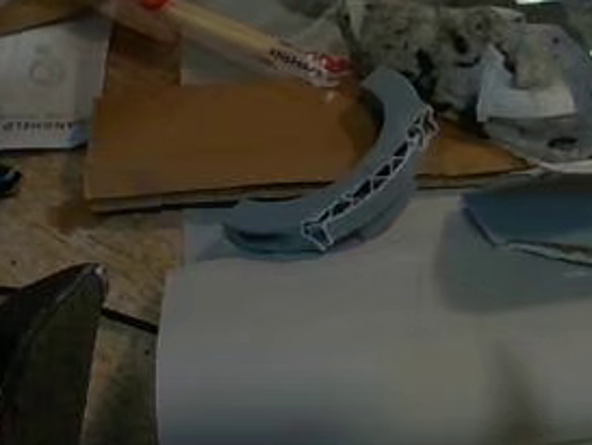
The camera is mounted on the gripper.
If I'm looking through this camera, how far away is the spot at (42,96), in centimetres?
23.3 cm from the camera.
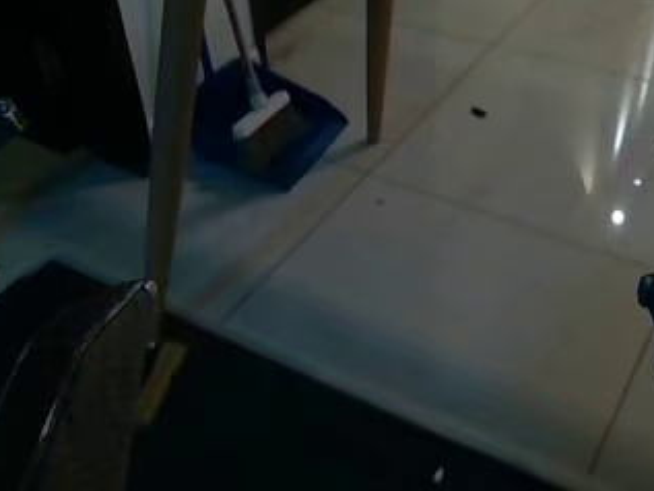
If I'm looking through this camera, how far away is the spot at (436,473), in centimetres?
104.0 cm from the camera.
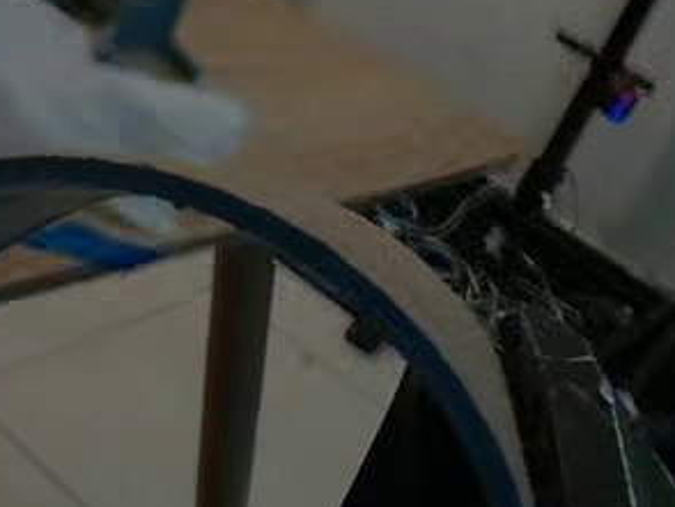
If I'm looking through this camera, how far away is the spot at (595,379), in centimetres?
7.8 cm from the camera.
